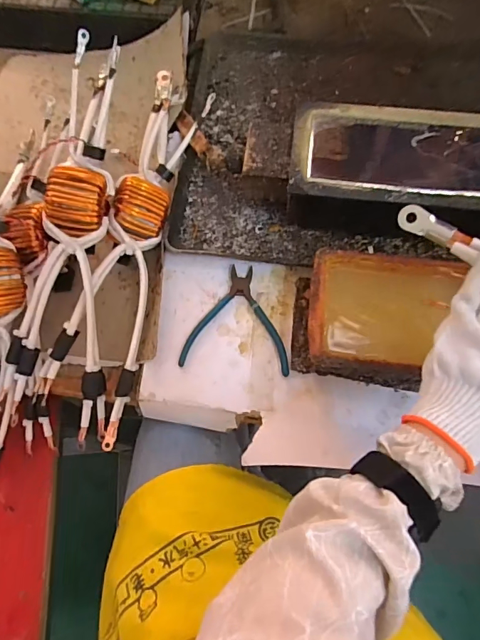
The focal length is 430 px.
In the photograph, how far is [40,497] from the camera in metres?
0.536

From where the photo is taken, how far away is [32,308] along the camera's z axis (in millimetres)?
483

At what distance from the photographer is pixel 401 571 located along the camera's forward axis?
251 millimetres

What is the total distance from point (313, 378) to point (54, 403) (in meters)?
0.340

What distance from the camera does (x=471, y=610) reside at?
115.6cm

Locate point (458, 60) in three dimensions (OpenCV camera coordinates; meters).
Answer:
(0.345, -0.408, 0.678)

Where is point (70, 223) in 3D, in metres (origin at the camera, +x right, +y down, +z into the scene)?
(-0.190, -0.108, 0.482)

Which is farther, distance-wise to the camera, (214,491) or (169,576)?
(214,491)

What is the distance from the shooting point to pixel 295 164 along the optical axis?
505mm

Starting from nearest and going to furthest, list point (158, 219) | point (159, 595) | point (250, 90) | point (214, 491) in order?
point (159, 595) → point (214, 491) → point (158, 219) → point (250, 90)

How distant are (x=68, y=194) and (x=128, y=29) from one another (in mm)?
390

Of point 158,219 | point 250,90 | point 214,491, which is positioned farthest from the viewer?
point 250,90

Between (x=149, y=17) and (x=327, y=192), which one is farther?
(x=149, y=17)

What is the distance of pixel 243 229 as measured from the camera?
1.873 feet

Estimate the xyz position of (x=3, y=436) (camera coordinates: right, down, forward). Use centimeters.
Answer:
(-28.2, 13.9, 51.3)

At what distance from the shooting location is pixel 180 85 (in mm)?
604

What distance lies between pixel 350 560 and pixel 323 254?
31.4cm

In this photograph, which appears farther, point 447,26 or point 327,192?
point 447,26

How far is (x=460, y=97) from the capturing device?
64.5cm

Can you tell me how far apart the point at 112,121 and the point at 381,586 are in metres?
0.685

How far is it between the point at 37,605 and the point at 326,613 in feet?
1.355

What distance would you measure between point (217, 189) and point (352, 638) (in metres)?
0.516

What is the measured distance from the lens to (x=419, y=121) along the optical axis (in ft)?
1.717
